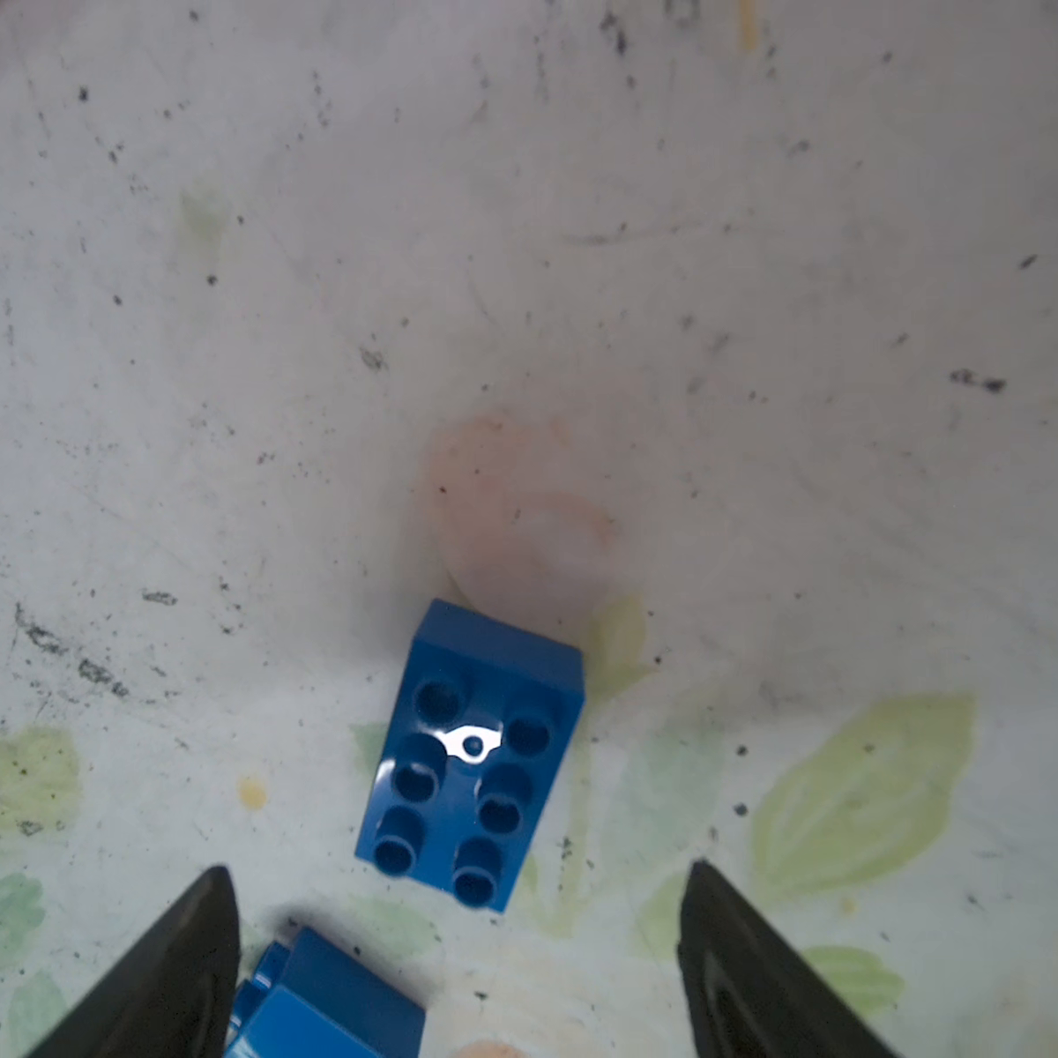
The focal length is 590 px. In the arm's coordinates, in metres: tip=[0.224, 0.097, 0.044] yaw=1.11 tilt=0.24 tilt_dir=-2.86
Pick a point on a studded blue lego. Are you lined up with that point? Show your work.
Studded blue lego: pixel (471, 756)
Going straight down, the gripper lands at: (476, 823)
Error right in the image ≈ -0.002 m
Error up in the image ≈ 0.013 m
Image right, in the arm's axes = (cos(yaw), sin(yaw)) = (cos(1.11), sin(1.11)) = (0.445, 0.896)
Image up, in the arm's axes = (-sin(yaw), cos(yaw)) = (-0.896, 0.445)
Move = error right × image right + error up × image up = -0.002 × (0.445, 0.896) + 0.013 × (-0.896, 0.445) = (-0.013, 0.004) m
Target = tip + move = (0.224, 0.097) + (-0.013, 0.004) = (0.211, 0.101) m
Distance to move = √((-0.013)² + 0.004²) = 0.014 m
Lined up (within 0.02 m)? 0.014 < 0.02, so yes
